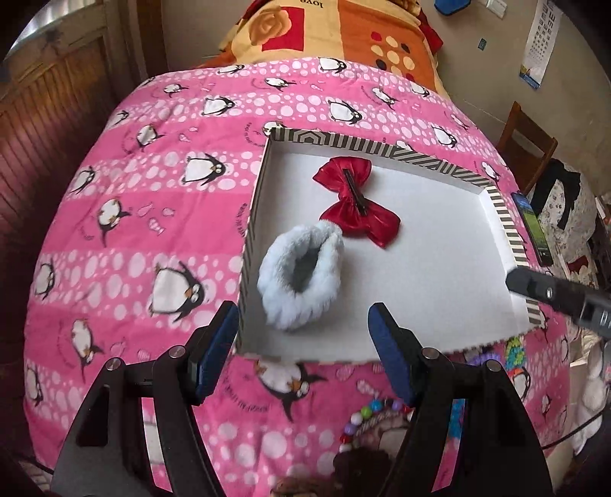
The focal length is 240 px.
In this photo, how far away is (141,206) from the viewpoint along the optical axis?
204 millimetres

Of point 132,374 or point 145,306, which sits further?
point 145,306

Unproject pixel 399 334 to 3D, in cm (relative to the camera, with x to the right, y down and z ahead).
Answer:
(3.9, 3.4, 8.6)

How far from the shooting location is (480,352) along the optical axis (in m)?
0.18

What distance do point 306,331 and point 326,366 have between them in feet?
0.10

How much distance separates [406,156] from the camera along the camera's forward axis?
10.13 inches

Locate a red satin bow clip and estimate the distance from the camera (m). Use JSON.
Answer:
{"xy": [355, 207], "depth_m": 0.221}

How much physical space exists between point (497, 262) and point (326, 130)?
0.30 metres

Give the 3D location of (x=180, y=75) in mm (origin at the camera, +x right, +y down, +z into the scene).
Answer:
(-242, -347, 324)

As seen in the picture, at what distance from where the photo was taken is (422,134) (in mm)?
329

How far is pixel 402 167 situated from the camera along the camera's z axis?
0.896 feet

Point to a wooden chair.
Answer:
[523, 159]

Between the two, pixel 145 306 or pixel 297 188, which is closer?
pixel 145 306

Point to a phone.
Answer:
(532, 234)

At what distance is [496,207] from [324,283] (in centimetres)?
30.7

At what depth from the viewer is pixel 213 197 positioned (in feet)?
0.74

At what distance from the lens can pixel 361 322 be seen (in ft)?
0.60

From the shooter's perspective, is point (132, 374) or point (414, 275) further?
point (414, 275)

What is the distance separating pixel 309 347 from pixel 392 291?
9.0 centimetres

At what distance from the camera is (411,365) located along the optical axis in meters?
0.07

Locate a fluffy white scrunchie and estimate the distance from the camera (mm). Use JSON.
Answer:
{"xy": [301, 275], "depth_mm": 163}
